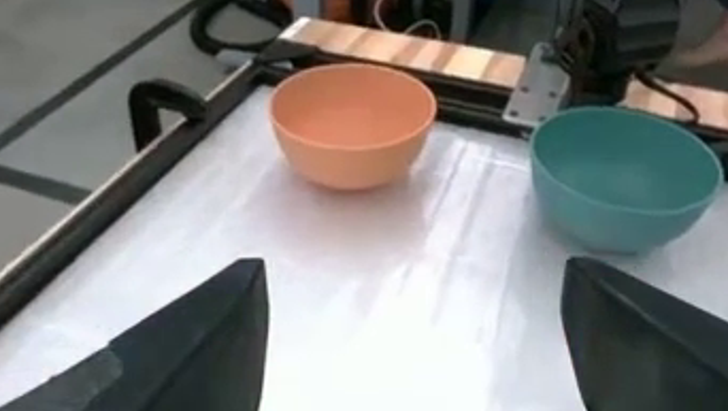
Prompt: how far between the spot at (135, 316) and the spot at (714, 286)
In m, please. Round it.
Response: Just about 0.48 metres.

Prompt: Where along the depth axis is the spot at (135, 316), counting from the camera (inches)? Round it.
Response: It's roughly 21 inches from the lens.

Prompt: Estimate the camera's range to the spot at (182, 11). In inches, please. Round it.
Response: Looks like 132 inches.

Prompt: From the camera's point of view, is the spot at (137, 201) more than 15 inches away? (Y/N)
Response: Y

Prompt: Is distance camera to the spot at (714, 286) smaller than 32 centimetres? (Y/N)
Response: N

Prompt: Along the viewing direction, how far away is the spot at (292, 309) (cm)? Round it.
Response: It's 56 centimetres away.

